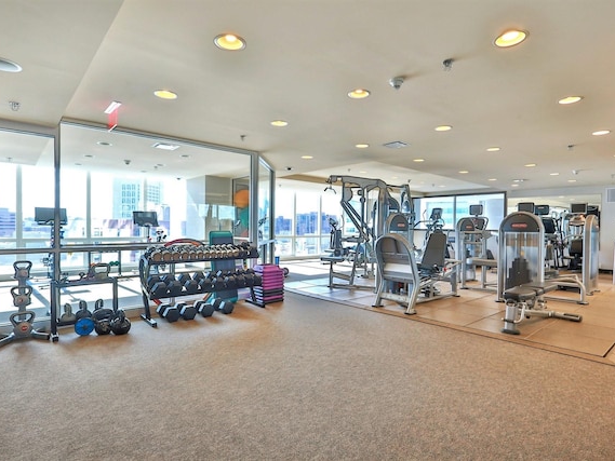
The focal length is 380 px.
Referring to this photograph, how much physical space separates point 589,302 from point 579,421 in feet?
14.4

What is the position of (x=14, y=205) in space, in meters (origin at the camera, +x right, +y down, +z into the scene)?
(-3.29, -0.28, 4.36)

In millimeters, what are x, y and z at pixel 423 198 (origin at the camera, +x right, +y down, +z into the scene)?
(4500, -1259, 14635)

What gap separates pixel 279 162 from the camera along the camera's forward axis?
7187 millimetres

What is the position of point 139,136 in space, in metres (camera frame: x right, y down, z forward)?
(-2.24, -1.26, 5.15)

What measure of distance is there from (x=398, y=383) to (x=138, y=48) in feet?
9.95

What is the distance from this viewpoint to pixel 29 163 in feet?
15.1

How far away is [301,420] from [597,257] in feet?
23.6

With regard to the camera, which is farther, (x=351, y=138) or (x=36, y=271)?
(x=351, y=138)

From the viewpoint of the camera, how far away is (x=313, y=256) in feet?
45.1

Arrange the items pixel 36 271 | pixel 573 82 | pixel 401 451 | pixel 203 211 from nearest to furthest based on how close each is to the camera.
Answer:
pixel 401 451 < pixel 573 82 < pixel 36 271 < pixel 203 211

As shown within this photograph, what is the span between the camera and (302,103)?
150 inches

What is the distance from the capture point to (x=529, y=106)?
3.76m

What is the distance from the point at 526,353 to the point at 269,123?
11.9 feet

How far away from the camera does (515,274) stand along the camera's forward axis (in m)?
5.93

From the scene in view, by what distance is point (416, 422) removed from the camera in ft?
7.46

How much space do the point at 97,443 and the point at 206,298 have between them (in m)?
3.49

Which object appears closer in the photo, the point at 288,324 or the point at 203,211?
the point at 288,324

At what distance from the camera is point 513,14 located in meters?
2.15

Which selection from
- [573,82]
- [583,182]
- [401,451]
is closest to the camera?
[401,451]

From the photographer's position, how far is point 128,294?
6.00 meters

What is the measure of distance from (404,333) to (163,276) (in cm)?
304

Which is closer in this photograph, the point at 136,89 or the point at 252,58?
the point at 252,58
